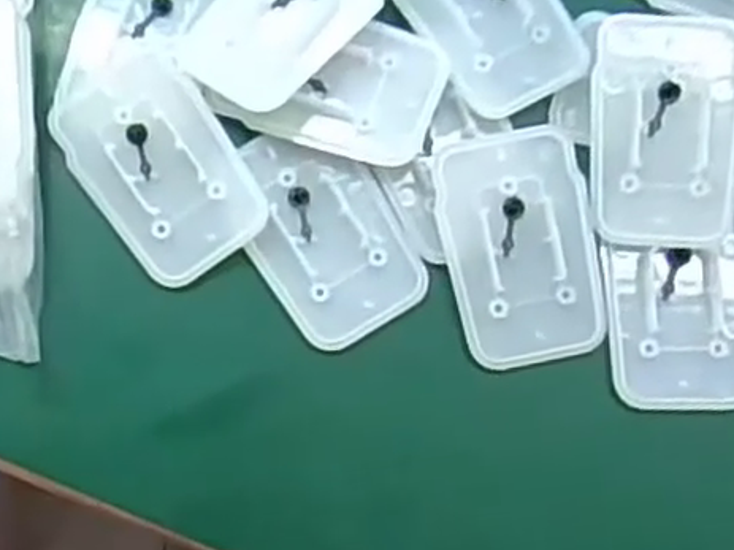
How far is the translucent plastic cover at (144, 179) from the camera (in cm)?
31.9
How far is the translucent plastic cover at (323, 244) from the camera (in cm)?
32.1
